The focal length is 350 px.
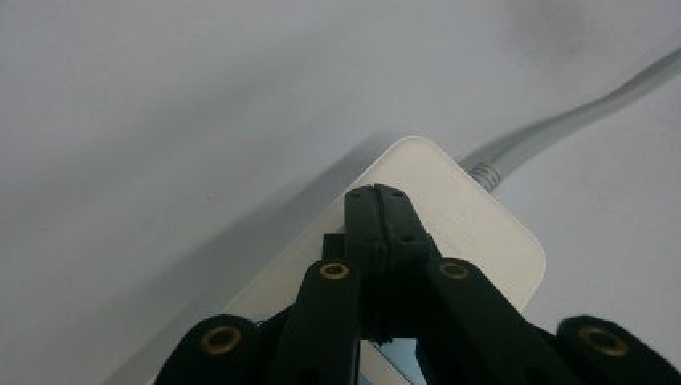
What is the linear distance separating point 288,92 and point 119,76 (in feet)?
0.23

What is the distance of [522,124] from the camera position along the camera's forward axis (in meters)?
0.17

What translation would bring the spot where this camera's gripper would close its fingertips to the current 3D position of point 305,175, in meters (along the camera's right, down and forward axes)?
(-0.024, -0.015, 0.035)

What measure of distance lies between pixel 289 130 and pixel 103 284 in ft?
0.30

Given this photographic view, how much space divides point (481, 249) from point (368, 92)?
0.09m

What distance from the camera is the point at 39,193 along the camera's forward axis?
13.1 cm

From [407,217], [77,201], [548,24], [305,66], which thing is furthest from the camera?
[548,24]

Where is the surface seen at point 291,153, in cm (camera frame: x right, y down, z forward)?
(-2.1, -1.7, 15.1)

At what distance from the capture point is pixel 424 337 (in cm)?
7.4

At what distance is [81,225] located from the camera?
130 millimetres

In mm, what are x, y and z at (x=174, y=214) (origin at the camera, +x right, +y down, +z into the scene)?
(-65, 8, 136)

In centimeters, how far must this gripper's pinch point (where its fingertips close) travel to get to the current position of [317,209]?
3.7

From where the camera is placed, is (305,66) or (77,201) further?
(305,66)

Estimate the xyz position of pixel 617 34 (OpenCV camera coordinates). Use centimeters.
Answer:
(16.2, -9.3, 20.2)

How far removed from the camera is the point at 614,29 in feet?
0.67

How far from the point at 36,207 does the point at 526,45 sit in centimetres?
23.9

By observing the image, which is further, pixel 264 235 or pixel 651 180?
pixel 651 180

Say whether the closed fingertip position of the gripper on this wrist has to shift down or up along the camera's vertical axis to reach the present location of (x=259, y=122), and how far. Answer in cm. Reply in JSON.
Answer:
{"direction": "up", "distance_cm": 3.8}

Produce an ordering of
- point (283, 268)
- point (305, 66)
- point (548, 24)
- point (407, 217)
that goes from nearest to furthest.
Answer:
point (407, 217), point (283, 268), point (305, 66), point (548, 24)

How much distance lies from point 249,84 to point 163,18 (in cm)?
5.2

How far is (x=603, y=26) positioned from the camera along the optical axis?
0.20 meters

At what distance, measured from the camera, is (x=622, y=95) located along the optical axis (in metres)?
0.19

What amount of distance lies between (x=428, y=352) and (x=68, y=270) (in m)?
0.13

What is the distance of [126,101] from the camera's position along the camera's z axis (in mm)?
146

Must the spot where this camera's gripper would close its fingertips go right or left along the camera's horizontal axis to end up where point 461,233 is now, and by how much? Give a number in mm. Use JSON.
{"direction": "right", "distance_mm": 32}

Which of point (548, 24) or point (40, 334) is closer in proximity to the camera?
point (40, 334)

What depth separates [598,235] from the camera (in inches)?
6.41
